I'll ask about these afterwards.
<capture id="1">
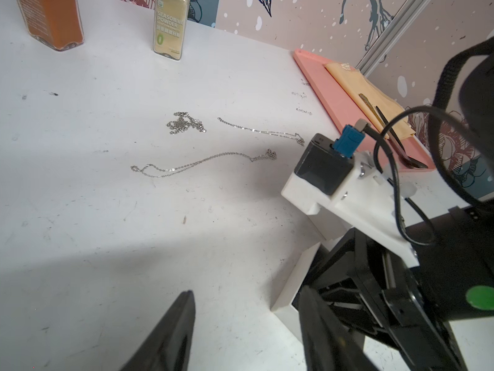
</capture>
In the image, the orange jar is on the left.
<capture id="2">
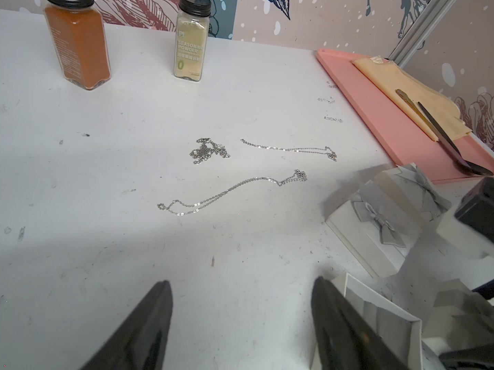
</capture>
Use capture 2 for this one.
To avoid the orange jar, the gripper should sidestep right.
